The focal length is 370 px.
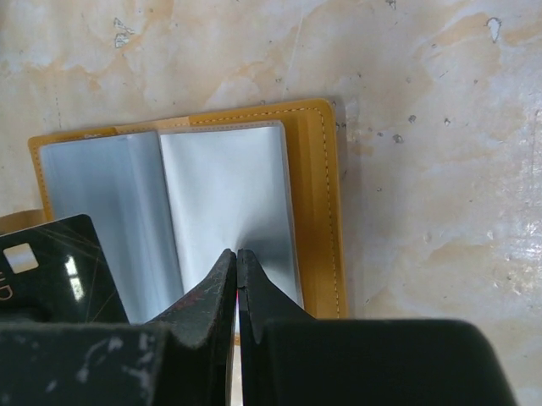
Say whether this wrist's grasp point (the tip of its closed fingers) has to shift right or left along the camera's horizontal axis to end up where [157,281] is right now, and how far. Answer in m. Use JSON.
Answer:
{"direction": "left", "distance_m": 0.040}

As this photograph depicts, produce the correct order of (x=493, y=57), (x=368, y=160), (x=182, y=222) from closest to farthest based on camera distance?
(x=493, y=57)
(x=368, y=160)
(x=182, y=222)

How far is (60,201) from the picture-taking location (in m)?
0.177

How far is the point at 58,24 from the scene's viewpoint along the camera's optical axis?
166 millimetres

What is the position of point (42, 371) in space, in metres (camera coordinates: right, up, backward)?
(-0.019, -0.014, -0.029)

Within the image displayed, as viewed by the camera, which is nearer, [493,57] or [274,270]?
[493,57]

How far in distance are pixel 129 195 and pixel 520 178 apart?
146mm

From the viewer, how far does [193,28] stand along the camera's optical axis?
0.142 m

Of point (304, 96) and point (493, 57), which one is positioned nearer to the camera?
point (493, 57)

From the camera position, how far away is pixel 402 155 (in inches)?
4.96

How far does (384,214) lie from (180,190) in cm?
8.2

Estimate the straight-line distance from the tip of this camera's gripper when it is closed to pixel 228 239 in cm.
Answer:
0.8

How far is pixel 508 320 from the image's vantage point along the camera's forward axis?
0.127 meters

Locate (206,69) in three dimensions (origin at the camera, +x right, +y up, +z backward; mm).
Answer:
(-26, 53, -144)

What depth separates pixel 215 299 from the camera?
0.091m

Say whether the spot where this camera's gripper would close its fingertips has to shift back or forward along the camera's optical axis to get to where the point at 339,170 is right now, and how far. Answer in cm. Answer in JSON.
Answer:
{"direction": "back", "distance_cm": 1.8}

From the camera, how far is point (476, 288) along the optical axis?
12.8 cm

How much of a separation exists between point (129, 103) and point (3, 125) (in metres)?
0.096

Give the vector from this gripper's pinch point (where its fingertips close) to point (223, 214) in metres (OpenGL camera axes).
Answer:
(-0.006, 0.017, 0.000)

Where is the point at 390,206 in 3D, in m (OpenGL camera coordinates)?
(0.042, -0.001, -0.132)

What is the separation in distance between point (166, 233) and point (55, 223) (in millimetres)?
45

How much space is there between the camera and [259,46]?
5.29 inches

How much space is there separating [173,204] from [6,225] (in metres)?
0.109

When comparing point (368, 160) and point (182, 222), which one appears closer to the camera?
point (368, 160)

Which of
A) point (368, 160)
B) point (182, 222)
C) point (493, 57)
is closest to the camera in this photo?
point (493, 57)

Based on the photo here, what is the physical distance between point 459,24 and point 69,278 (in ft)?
0.531

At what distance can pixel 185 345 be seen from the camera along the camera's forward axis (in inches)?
1.55
